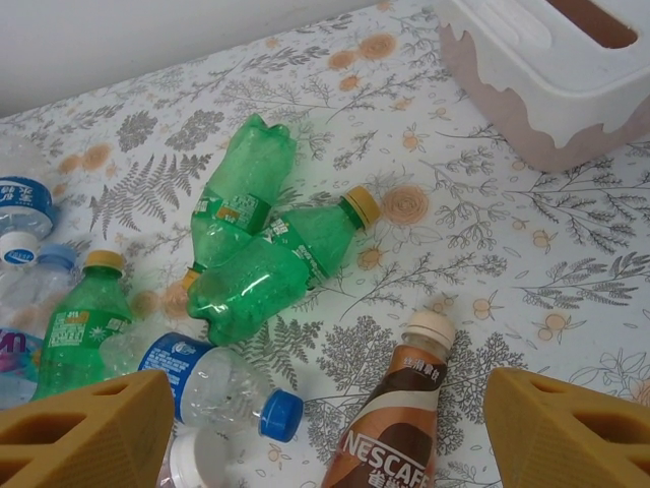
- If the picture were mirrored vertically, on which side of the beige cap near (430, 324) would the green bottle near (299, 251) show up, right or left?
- Left
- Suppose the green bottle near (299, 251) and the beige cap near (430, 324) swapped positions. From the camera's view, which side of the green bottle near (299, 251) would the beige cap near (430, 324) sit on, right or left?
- Left
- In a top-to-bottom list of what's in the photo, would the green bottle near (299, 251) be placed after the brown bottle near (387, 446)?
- No
